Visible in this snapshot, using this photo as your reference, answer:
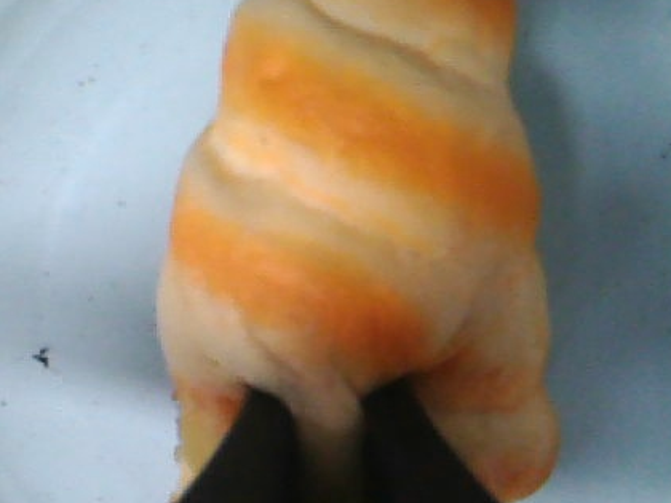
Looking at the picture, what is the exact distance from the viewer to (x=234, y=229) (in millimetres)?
105

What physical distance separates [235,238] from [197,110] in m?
0.038

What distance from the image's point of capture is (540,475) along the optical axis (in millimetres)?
122

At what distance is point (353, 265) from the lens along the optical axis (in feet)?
0.331

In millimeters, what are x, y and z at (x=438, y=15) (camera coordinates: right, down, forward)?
(14, -33, 109)

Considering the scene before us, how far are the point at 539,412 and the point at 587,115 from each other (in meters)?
0.054

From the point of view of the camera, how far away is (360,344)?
3.95 inches

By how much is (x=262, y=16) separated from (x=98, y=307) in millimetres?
62

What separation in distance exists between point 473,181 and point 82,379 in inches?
3.27

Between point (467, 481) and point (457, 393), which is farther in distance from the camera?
point (457, 393)

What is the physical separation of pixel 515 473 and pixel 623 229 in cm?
5.3

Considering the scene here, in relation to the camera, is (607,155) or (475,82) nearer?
(475,82)

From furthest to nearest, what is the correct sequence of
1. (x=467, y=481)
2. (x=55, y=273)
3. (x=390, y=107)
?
(x=55, y=273), (x=390, y=107), (x=467, y=481)

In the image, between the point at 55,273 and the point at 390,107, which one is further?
the point at 55,273

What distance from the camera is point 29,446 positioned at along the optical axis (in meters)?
0.148

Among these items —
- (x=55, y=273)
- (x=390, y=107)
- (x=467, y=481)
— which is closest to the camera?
(x=467, y=481)

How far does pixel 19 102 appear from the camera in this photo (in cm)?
13.0

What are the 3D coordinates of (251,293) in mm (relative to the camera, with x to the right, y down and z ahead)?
(-11, 5, 103)

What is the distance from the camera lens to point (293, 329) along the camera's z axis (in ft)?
0.330

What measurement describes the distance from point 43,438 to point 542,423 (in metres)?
0.090

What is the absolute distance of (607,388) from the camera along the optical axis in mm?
154

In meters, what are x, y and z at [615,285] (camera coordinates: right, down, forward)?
(0.053, 0.006, 0.148)

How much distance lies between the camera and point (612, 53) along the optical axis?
136 mm
